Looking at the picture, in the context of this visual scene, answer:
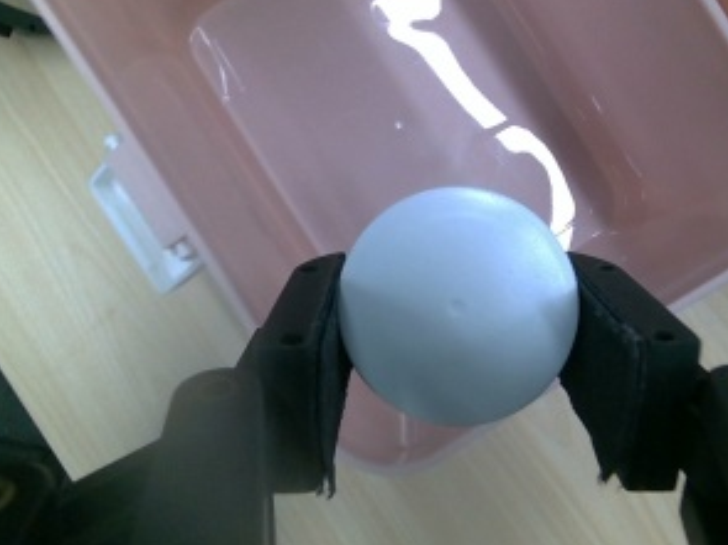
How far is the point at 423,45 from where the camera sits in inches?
10.51

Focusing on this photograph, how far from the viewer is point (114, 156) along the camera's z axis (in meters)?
0.157

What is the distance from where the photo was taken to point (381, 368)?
83 mm

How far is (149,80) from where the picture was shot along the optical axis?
204mm

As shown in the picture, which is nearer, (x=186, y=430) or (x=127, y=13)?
(x=186, y=430)

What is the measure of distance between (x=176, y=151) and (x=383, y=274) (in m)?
0.126

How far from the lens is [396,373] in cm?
8.2

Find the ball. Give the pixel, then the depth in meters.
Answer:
(455, 304), 0.079 meters

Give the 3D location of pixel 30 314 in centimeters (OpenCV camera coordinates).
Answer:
(-17.7, 2.2, 29.9)

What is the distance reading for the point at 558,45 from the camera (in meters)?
0.260

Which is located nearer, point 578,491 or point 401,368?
point 401,368

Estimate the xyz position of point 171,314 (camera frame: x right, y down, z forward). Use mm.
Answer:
(-101, 22, 292)

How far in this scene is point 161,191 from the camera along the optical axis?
0.510ft

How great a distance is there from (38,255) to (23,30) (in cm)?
11.1

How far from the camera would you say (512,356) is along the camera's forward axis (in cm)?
7.9

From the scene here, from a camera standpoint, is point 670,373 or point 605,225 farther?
point 605,225

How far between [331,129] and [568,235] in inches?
5.22

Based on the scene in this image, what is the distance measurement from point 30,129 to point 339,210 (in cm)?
16.8
